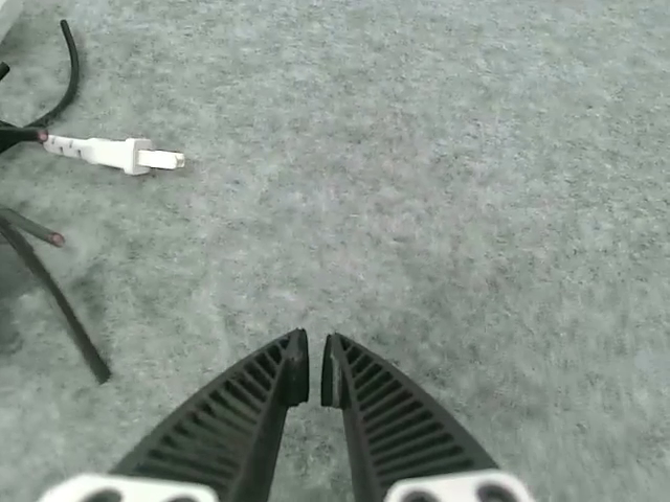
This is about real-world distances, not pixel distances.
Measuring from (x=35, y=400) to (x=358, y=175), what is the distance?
0.151m

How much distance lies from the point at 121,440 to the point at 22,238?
8.3cm

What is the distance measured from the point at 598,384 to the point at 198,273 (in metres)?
0.164

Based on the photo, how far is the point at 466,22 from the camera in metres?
0.274

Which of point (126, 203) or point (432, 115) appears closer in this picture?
point (126, 203)

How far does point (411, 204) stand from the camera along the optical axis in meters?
0.214

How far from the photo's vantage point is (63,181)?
0.191 metres

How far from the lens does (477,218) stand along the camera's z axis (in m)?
0.216

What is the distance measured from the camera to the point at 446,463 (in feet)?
0.262

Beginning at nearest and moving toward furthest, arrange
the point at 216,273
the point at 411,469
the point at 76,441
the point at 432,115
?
the point at 411,469 < the point at 76,441 < the point at 216,273 < the point at 432,115

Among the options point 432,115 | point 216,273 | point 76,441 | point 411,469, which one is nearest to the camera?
point 411,469

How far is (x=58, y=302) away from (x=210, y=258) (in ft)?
0.180

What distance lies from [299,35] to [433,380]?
18.6 centimetres

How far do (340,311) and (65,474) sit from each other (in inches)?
4.17

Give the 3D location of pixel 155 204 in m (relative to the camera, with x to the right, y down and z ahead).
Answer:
(-0.072, -0.017, 0.195)

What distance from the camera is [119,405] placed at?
16.1 cm

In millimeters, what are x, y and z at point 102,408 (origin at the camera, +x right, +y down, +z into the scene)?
(-76, 54, 160)

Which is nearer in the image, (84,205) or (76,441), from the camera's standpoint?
(76,441)

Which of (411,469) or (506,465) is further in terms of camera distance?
(506,465)

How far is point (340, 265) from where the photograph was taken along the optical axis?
195 millimetres

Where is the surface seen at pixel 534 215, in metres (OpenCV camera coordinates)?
(0.095, -0.014, 0.222)

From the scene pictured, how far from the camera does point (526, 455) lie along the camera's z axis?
17.3 centimetres

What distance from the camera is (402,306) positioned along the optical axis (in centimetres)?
19.2
